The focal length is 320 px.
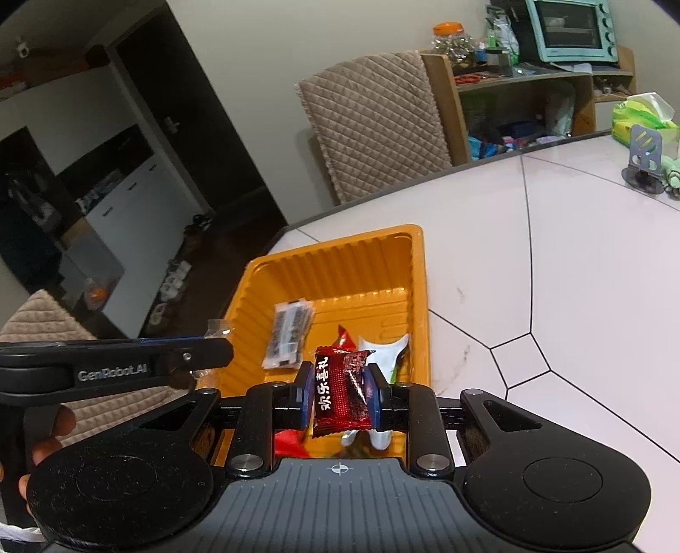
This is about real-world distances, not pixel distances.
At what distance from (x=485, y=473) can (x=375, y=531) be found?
0.085 feet

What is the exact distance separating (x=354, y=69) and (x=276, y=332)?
3.048 feet

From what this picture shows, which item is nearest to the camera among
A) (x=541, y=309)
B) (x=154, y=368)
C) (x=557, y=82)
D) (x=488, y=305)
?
(x=154, y=368)

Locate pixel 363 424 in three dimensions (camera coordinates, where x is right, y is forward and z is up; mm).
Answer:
(10, 123, -54)

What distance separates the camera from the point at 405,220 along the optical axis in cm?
45.6

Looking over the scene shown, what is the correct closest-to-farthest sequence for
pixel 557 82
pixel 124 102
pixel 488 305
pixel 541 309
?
pixel 541 309 < pixel 488 305 < pixel 557 82 < pixel 124 102

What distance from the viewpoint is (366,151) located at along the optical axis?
3.361 feet

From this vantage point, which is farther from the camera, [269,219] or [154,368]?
[269,219]

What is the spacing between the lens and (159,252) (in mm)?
2230

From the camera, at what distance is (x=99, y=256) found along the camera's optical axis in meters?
1.677

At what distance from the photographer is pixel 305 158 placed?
1279 millimetres

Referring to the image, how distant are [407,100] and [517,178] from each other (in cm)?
66.3

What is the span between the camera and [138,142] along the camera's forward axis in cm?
218.6

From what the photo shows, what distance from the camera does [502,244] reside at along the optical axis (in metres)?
0.354

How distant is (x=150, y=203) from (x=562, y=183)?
2.708m

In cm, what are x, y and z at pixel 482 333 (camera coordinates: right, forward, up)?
(13.9, 28.7, -3.8)

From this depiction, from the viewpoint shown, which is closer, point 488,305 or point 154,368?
point 154,368

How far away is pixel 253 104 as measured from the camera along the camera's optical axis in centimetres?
108.1

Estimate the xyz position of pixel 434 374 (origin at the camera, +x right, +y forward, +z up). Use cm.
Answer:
(8.7, 27.9, -7.4)

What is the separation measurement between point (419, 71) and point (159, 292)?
2.181 metres

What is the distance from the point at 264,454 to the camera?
0.060m

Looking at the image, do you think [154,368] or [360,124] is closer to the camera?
[154,368]

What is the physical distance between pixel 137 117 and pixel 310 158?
7.228 feet
